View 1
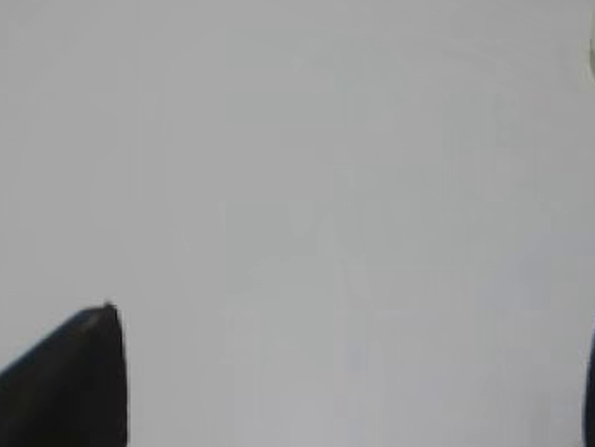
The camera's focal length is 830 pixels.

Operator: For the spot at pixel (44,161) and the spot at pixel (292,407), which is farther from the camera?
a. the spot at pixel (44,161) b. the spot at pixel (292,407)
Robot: a. the spot at pixel (44,161)
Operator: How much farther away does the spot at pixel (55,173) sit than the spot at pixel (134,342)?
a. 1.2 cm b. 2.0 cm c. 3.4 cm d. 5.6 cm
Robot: d. 5.6 cm
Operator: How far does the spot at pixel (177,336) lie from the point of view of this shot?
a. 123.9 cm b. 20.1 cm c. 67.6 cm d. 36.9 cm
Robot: d. 36.9 cm
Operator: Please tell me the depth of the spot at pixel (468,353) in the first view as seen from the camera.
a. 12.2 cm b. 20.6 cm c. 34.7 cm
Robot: c. 34.7 cm
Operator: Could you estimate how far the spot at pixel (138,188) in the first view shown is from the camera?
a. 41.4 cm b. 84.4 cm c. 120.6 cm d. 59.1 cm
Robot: a. 41.4 cm
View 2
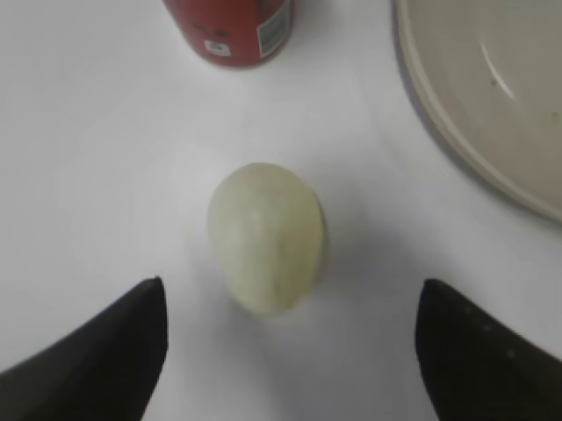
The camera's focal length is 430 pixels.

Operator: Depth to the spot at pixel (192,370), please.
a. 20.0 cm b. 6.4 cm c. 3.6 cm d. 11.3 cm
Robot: a. 20.0 cm
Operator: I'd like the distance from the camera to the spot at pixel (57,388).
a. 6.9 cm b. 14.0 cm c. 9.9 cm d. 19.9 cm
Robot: a. 6.9 cm
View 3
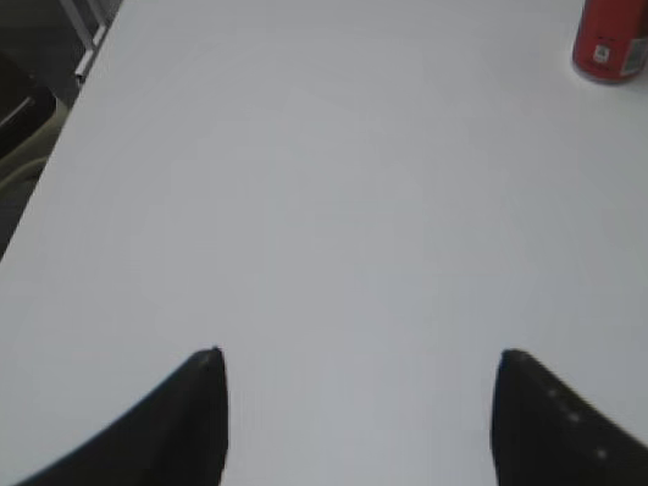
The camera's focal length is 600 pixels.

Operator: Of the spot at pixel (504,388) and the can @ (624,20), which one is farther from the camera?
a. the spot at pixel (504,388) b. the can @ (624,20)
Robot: b. the can @ (624,20)
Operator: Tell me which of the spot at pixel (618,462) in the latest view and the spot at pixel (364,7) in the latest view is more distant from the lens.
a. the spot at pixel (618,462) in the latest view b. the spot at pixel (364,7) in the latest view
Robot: b. the spot at pixel (364,7) in the latest view
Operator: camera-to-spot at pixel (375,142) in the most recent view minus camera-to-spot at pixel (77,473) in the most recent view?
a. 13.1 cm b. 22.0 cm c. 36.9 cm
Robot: c. 36.9 cm
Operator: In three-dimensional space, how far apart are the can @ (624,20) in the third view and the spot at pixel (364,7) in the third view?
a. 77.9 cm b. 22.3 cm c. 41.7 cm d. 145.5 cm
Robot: b. 22.3 cm
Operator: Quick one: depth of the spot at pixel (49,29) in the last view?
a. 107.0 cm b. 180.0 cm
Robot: b. 180.0 cm
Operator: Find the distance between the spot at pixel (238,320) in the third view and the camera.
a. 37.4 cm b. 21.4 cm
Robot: a. 37.4 cm
